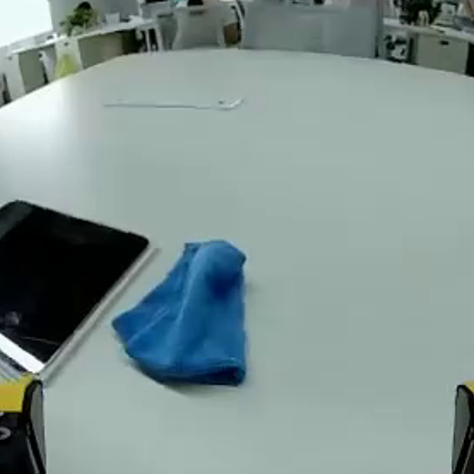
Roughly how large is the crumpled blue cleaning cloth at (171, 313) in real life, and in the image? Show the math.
Actual span ≈ 8.4 cm
Opposite edges: (120, 313), (243, 313)
Span in pixels = 243 − 120 = 123 px
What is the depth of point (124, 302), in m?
0.250
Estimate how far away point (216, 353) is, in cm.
20.3
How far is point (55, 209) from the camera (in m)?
0.360
